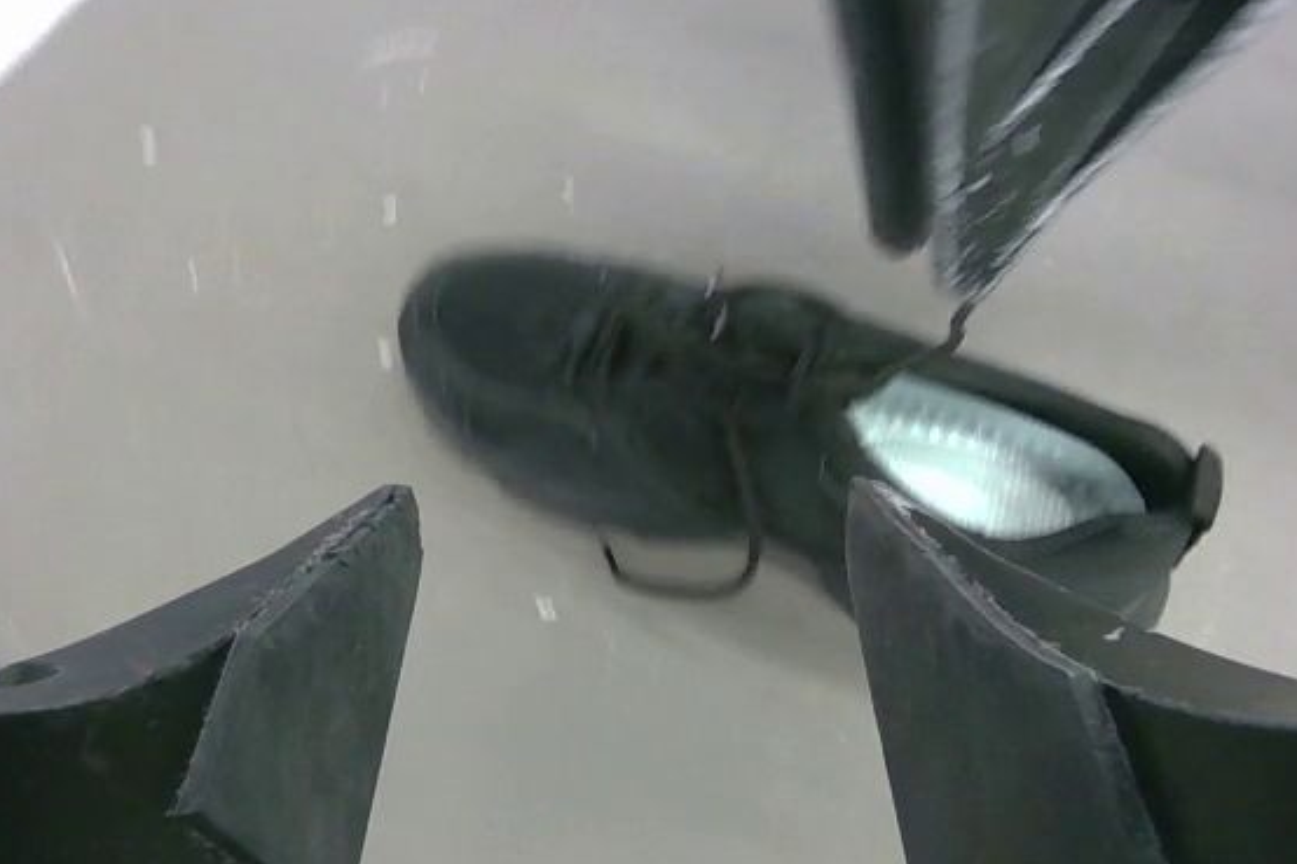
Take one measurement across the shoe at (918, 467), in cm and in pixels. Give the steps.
True size: about 25.5 cm
Edges: (417, 397), (1217, 509)
Size in the image = sqrt((1217 - 417)^2 + (509 - 397)^2) = 808 px
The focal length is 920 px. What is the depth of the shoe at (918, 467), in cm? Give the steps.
Depth = focal length * true size / size in the image = 920 * 25.5 / 808 = 29.0 cm
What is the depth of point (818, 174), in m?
0.417
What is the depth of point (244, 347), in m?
0.407
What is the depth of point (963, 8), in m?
0.167
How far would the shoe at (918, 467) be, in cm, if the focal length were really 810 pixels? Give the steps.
Depth = focal length * true size / size in the image = 810 * 25.5 / 808 = 25.6 cm
